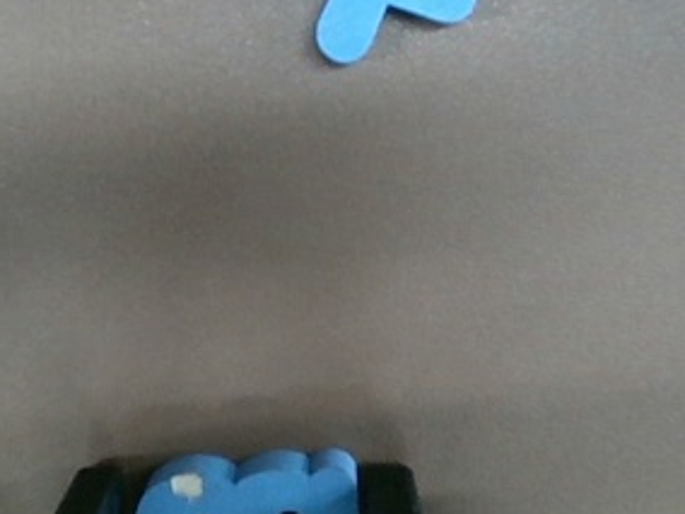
Operator: Depth to point (534, 322), please. Measure in millimeters. A rough figure will do. Answer in a sentence.
Robot: From the viewpoint of this photo, point (534, 322) is 153 mm away.
Operator: Give me the range from the camera to point (425, 310). Measure in millimeters. A rough figure will do. Answer in a sentence.
Robot: The photo places point (425, 310) at a depth of 152 mm.
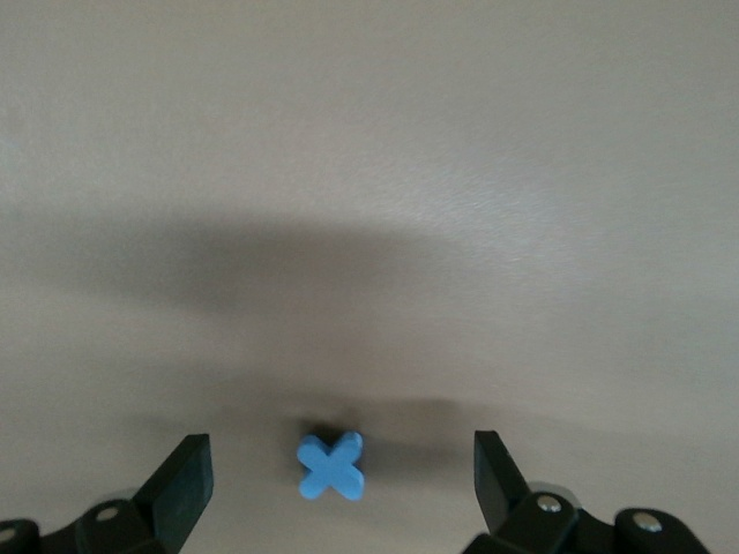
Operator: Depth to point (57, 311), please. Measure in millimeters. A rough figure will do. Answer in a sentence.
Robot: From the viewpoint of this photo, point (57, 311) is 169 mm away.
Operator: Give me the range from the camera to point (711, 134). Measure in millimeters. A rough figure will do. Answer in a sentence.
Robot: The photo places point (711, 134) at a depth of 164 mm.
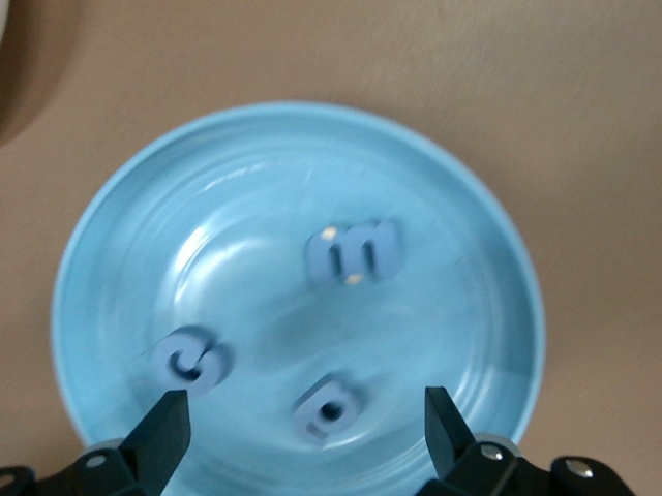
Operator: Depth to point (115, 158), please. Measure in millimeters. A rough figure will do. Answer in a sentence.
Robot: From the viewpoint of this photo, point (115, 158) is 174 mm away.
Operator: Give me the range from the camera to point (205, 55). Measure in millimeters. A rough figure will do. Answer in a sentence.
Robot: The photo places point (205, 55) at a depth of 165 mm.
